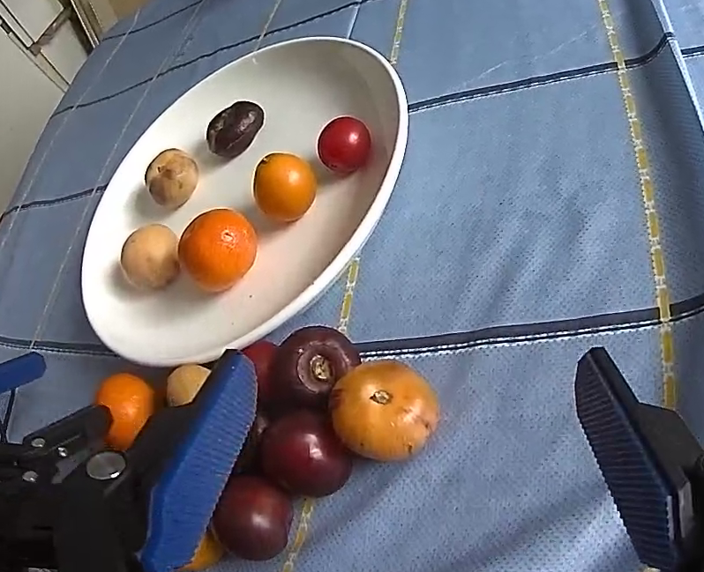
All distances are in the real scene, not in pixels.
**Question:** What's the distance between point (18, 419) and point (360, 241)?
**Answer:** A straight line from point (18, 419) to point (360, 241) would be 13.5 inches long.

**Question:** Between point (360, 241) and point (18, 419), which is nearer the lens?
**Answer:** In the comparison between point (18, 419) and point (360, 241), the closer to the camera is point (360, 241).

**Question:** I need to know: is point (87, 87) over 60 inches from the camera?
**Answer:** No.

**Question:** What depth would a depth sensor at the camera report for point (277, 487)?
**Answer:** Point (277, 487) appears at a camera distance of 9.0 inches.

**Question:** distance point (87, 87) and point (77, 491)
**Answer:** A string stretched from point (87, 87) to point (77, 491) would measure 29.0 inches.

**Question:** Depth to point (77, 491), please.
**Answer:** Seen from the camera, point (77, 491) lies at a depth of 3.0 inches.

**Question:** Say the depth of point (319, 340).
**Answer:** From the lens, point (319, 340) is about 10.1 inches away.

